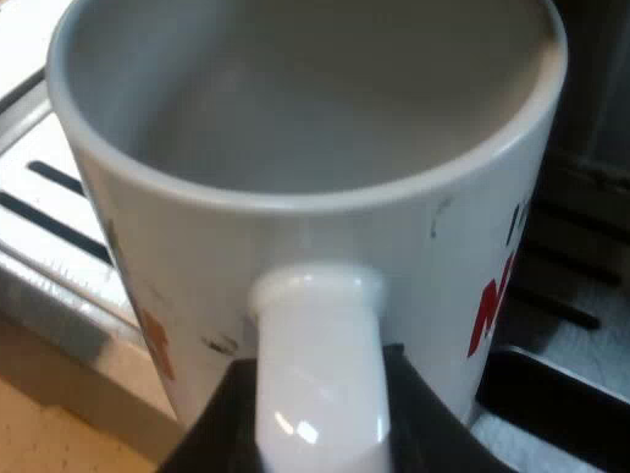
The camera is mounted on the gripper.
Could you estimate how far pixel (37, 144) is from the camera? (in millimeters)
258 mm.

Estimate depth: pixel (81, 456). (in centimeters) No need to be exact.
24 cm.

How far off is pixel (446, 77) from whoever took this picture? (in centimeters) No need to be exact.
16 cm.

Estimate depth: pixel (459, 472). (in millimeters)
75 mm.

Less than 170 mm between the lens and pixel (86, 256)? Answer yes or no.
No.

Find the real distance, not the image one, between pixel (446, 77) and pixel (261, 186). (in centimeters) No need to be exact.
5 cm.

